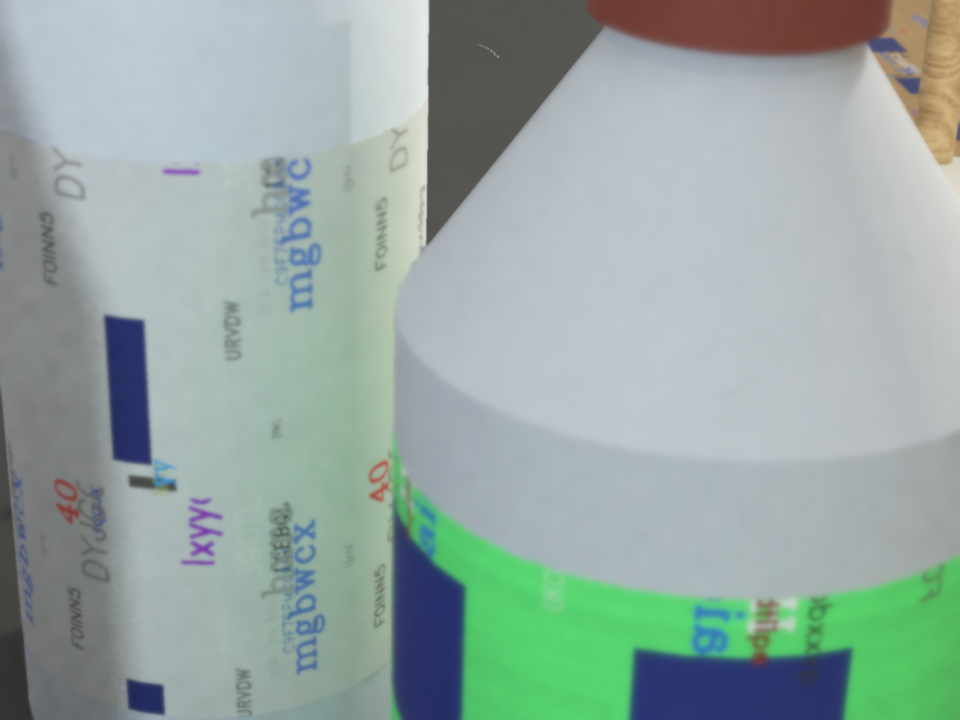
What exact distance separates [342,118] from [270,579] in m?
0.068

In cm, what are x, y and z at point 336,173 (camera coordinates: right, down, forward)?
(-1.9, -2.5, 26.3)

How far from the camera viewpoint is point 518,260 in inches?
7.62

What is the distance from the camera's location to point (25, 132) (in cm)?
26.1

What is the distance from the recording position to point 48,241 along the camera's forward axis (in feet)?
0.872

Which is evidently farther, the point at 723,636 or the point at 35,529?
the point at 35,529

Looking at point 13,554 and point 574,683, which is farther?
point 13,554

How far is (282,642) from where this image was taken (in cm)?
29.0

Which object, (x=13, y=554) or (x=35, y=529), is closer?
(x=35, y=529)

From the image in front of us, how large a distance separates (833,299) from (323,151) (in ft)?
0.311

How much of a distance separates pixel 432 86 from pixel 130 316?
0.355 m

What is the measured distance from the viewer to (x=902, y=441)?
0.185 m

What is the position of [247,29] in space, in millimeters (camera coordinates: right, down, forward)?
(-29, -41, 249)

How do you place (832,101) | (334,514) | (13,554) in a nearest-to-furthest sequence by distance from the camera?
(832,101) → (334,514) → (13,554)

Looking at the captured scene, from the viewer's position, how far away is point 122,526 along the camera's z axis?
28.0 cm

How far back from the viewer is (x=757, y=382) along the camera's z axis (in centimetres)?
18.3

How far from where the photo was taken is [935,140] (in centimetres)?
133.0

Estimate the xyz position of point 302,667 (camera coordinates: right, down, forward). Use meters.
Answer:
(-0.026, 0.045, 0.293)

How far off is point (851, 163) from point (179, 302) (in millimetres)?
106

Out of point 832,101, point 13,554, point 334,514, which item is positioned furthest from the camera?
point 13,554

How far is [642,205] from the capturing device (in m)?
0.187

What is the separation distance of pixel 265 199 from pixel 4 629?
0.381ft
